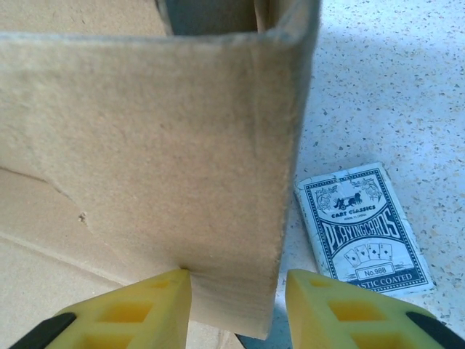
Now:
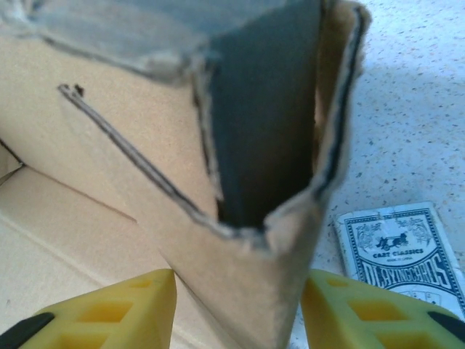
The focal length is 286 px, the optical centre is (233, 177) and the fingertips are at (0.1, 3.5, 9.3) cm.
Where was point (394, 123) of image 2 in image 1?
[345, 93]
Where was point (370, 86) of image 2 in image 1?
[321, 60]
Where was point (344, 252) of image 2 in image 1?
[305, 216]
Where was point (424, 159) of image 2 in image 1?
[373, 125]
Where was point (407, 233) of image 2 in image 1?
[361, 192]
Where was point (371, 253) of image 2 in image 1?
[330, 214]
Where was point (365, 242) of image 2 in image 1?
[324, 204]
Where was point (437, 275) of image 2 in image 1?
[388, 227]
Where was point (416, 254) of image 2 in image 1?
[369, 211]
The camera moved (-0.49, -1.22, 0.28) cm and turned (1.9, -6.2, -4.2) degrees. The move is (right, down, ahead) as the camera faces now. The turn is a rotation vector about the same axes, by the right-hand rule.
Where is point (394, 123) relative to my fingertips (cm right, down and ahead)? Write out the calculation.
In image 1: (345, 93)
Lens distortion: small
With the camera's turn undone = (345, 93) rotated by (-1.9, 6.2, 4.2) degrees = (387, 109)
Shift in y = 109 - 123 = -14 px
Pixels from centre = 109 - 177 = -68 px
Depth = (focal length * move down - pixels from centre * move ahead) / shift = (286 * (-1.22) - (-68) * 0.28) / (-14) = (-348.92 - (-19.04)) / (-14) = -329.88 / (-14) = 23.6 cm
Right of the camera = (x - centre x) * depth / focal length = (394 - 233) * 23.6 / 286 = 13.3 cm
Down from the camera = (y - centre y) * depth / focal length = (123 - 177) * 23.6 / 286 = -4.5 cm
From the fingertips = (right, down, depth) - fingertips = (13.3, -4.5, 23.6) - (0.1, 3.5, 9.3) = (13.2, -8.0, 14.3) cm
Would the fingertips close on that exact spot? no
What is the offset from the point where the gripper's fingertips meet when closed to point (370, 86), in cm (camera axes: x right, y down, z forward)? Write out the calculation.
In image 1: (321, 60)
Lens distortion: small
With the camera's turn undone = (321, 60) rotated by (-1.9, 6.2, 4.2) degrees = (363, 74)
Shift in y = 74 - 86 = -12 px
Pixels from centre = 74 - 177 = -103 px
Depth = (focal length * move down - pixels from centre * move ahead) / shift = (286 * (-1.22) - (-103) * 0.28) / (-12) = (-348.92 - (-28.84)) / (-12) = -320.08 / (-12) = 26.7 cm
Right of the camera ~ 12.9 cm
Down from the camera ~ -8.6 cm
From the fingertips = (right, down, depth) - fingertips = (12.9, -8.6, 26.7) - (0.1, 3.5, 9.3) = (12.8, -12.1, 17.4) cm
Would the fingertips close on that exact spot? no
